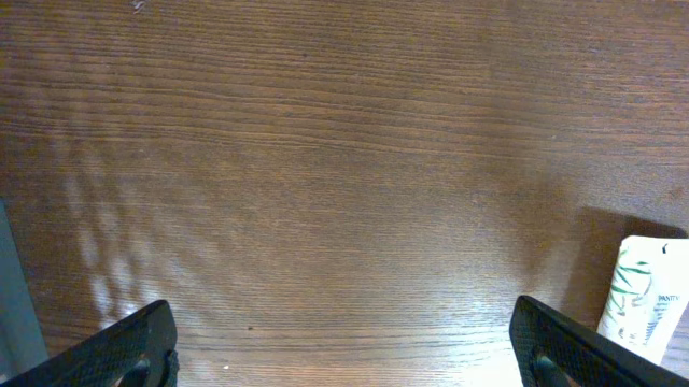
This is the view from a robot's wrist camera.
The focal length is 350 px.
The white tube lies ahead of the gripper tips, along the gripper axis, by 14.0 centimetres.
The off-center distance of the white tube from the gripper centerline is 23.9 centimetres to the right.
